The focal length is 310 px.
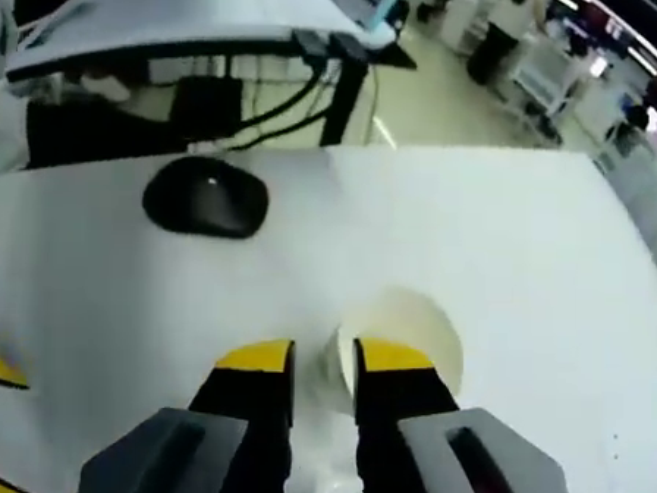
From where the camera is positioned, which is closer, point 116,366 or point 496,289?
point 116,366

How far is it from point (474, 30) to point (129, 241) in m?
3.822

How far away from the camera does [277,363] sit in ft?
0.303

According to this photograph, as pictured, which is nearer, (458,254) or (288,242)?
(288,242)

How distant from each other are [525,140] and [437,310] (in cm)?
292.6

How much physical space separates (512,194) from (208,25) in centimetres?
40.5

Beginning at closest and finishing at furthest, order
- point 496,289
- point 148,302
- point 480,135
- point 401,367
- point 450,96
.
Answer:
1. point 401,367
2. point 148,302
3. point 496,289
4. point 480,135
5. point 450,96

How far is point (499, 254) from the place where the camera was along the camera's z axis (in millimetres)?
301

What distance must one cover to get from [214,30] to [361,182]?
19.9cm

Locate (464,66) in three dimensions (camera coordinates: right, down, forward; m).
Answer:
(1.577, -1.963, 2.842)

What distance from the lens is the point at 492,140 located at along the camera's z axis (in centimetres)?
205.3

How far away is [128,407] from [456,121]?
239.4 cm

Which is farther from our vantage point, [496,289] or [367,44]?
[496,289]

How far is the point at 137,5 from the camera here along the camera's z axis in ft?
0.437

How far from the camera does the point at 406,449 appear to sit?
0.171 feet

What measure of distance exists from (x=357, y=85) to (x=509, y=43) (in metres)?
2.932

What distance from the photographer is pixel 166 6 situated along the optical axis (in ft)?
0.446

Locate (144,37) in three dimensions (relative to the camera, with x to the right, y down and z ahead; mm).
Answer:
(-100, -109, 117)

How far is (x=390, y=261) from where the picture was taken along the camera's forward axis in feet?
0.846

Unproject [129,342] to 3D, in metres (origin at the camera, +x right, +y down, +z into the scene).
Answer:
(-0.126, 0.068, 0.166)

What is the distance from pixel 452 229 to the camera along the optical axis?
299 millimetres

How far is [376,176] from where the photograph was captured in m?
0.307

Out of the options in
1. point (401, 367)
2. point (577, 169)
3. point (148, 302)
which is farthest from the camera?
point (577, 169)
